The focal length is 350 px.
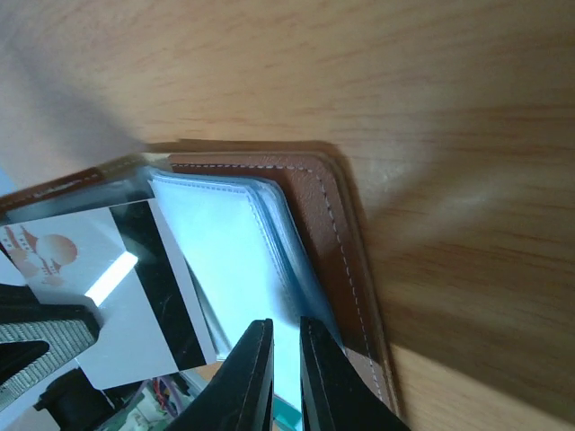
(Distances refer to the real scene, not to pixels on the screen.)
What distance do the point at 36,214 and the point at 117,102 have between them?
4.5 cm

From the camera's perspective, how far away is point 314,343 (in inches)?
3.04

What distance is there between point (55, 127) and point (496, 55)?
211mm

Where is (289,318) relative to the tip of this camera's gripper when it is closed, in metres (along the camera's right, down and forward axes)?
(0.001, -0.005, 0.002)

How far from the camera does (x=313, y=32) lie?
0.172ft

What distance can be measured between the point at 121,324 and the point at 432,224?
12.7cm

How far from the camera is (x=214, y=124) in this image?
84mm

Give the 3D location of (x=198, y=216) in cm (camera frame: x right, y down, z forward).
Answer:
(-2.5, 0.1, 10.4)

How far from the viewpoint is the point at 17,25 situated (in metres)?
0.138

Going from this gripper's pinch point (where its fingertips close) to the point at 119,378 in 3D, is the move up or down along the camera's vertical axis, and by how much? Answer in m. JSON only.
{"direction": "down", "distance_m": 0.038}

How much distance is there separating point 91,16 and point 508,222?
0.110 m

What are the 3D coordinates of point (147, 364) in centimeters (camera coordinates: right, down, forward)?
(-5.9, 6.5, 15.1)

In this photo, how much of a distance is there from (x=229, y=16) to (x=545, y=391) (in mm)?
86

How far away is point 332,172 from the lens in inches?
2.57

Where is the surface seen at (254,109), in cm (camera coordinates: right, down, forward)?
(-0.6, -2.1, 7.1)

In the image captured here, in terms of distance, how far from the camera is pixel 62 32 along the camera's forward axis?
11.4cm

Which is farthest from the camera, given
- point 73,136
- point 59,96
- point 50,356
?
point 73,136

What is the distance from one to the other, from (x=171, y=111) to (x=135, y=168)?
34 mm

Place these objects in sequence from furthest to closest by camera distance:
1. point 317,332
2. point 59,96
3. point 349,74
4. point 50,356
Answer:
point 59,96 → point 50,356 → point 317,332 → point 349,74

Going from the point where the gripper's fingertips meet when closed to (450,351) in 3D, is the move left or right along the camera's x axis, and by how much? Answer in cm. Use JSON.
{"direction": "right", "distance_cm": 3.4}

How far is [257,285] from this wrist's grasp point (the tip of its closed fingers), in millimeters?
17

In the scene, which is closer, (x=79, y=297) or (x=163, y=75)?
(x=163, y=75)

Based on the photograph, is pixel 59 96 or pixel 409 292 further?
pixel 59 96

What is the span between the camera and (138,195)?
0.384 ft

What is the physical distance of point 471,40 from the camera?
39 mm

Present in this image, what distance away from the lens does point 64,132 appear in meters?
0.182

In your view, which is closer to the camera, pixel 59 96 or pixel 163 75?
pixel 163 75
